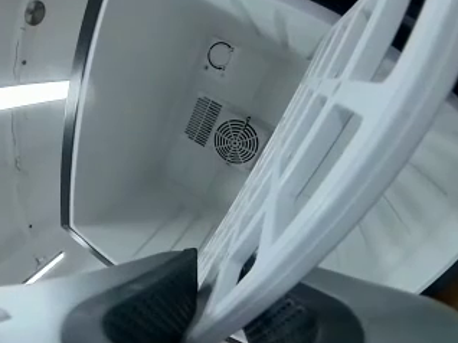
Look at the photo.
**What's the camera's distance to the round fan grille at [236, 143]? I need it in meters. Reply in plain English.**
In this image, the depth of the round fan grille at [236, 143] is roughly 0.379m.

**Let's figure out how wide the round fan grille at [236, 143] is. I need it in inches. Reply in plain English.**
The span of the round fan grille at [236, 143] from edge to edge is 3.2in.

